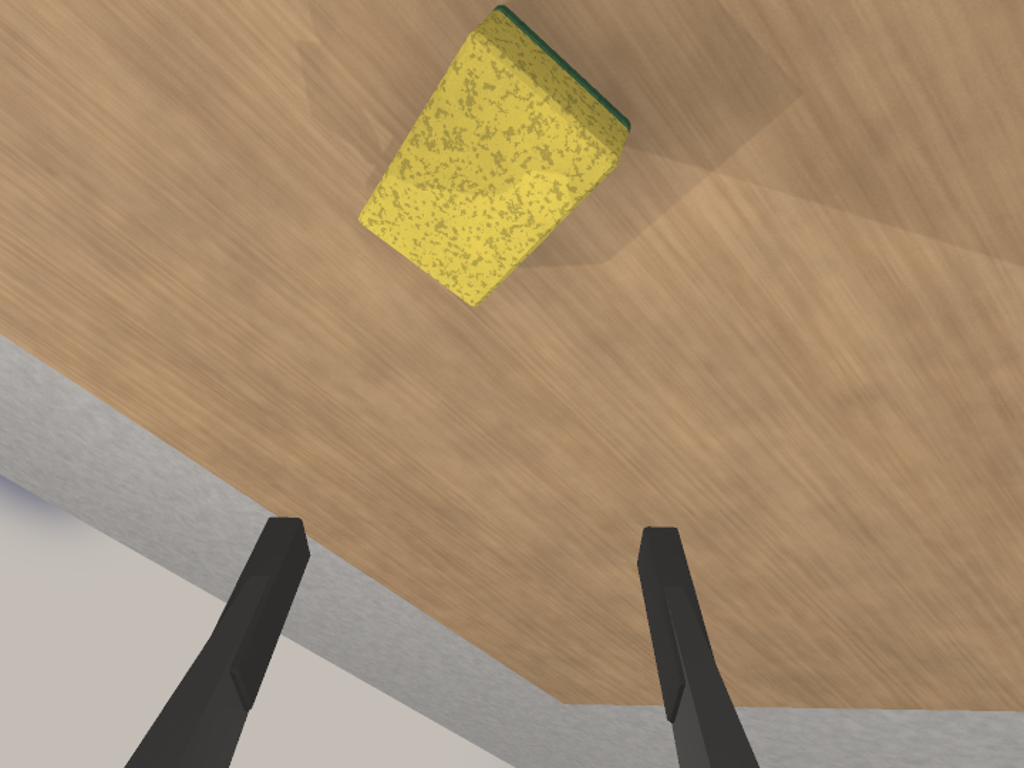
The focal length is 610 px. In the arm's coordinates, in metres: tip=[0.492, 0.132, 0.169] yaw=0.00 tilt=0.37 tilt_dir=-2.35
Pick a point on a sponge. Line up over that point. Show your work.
Sponge: at (495, 160)
Spot straight below the gripper: (613, 163)
Error right in the image ≈ -0.045 m
Error up in the image ≈ 0.013 m
Image right, in the arm's axes = (cos(yaw), sin(yaw)) = (cos(0.00), sin(0.00)) = (1.000, 0.000)
Image up, in the arm's axes = (-sin(yaw), cos(yaw)) = (0.000, 1.000)
Move = error right × image right + error up × image up = -0.045 × (1.000, 0.000) + 0.013 × (0.000, 1.000) = (-0.045, 0.013) m
Goal = tip + move = (0.492, 0.132) + (-0.045, 0.013) = (0.447, 0.145) m
Distance to move = √((-0.045)² + 0.013²) = 0.047 m
Lined up to begin with (within 0.02 m)? 0.047 ≥ 0.02, so no
